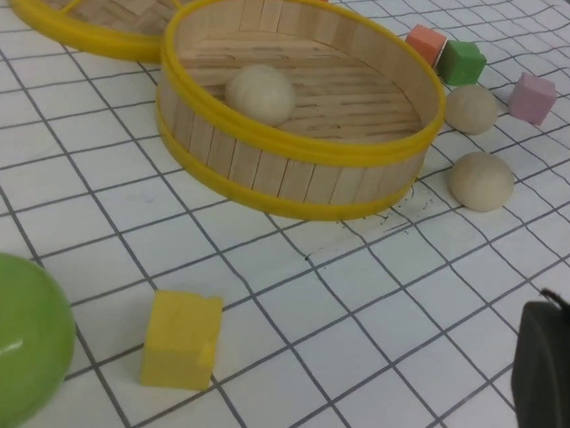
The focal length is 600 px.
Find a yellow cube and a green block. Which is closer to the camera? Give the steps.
Yellow cube: pixel (182, 335), depth ≈ 29.4 cm
Green block: pixel (460, 65), depth ≈ 63.2 cm
Compare the depths: 29.4 < 63.2
Closer: yellow cube
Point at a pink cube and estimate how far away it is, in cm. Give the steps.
Position in the image: (534, 93)
Edges: (525, 120), (540, 78)
Apparent span = √((540 − 525)² + (120 − 78)²) = 45 px
Real span ≈ 4.6 cm
Depth = focal length × real span / apparent span = 600 × 4.6 / 45 = 61.3 cm
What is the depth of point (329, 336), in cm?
35.6
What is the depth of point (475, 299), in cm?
41.2
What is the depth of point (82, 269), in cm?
34.6
